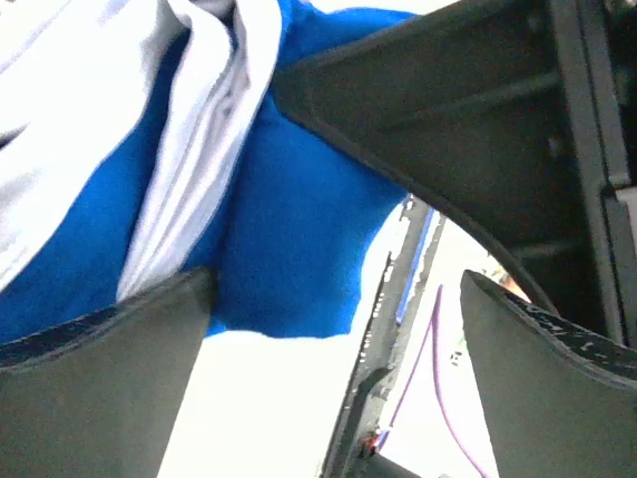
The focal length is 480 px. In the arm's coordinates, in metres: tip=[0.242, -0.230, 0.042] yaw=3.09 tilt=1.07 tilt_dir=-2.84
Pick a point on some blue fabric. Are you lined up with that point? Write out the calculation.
Blue fabric: pixel (307, 205)
Going straight down, the gripper lands at: (327, 278)
Offset right in the image ≈ -0.002 m
Offset up in the image ≈ 0.027 m
Image right, in the arm's axes = (cos(yaw), sin(yaw)) = (cos(3.09), sin(3.09)) = (-0.999, 0.052)
Image up, in the arm's axes = (-sin(yaw), cos(yaw)) = (-0.052, -0.999)
Move = offset right × image right + offset up × image up = -0.002 × (-0.999, 0.052) + 0.027 × (-0.052, -0.999) = (0.001, -0.027) m
Goal = tip + move = (0.242, -0.230) + (0.001, -0.027) = (0.243, -0.257) m
Length of the move = √(0.001² + (-0.027)²) = 0.027 m
Lined up (within 0.02 m)? 0.027 ≥ 0.02, so no
